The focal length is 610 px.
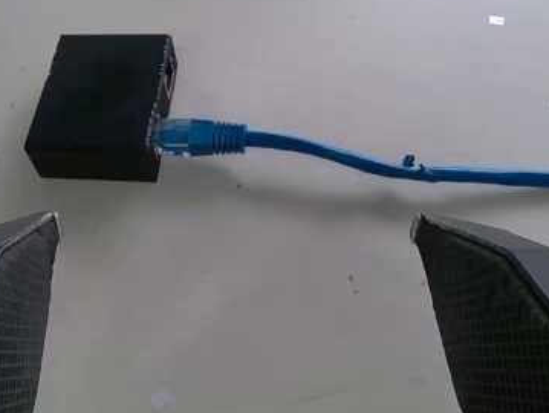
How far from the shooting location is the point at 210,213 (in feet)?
0.67

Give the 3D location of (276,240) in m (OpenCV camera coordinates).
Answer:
(0.000, 0.011, 0.196)

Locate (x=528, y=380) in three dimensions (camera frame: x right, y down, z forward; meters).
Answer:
(0.029, 0.020, 0.074)

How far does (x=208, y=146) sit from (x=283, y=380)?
82mm

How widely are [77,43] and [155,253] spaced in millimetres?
90

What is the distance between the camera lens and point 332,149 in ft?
0.67

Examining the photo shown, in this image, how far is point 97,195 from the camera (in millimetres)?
208

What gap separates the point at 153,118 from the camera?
0.673 feet

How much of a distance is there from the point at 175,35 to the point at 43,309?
0.18m

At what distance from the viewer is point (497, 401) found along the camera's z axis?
8.1 centimetres

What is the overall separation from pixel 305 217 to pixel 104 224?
6.8 cm

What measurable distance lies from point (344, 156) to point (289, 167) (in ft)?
0.06

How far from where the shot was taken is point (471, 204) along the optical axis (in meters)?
0.20

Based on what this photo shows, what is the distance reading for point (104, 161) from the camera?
0.20 m

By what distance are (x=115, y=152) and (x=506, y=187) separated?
0.13 meters

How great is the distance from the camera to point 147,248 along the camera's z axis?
0.20 m

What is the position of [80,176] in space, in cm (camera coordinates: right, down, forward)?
(-6.9, -1.1, 21.0)

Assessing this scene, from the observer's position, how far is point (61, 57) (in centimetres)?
22.0
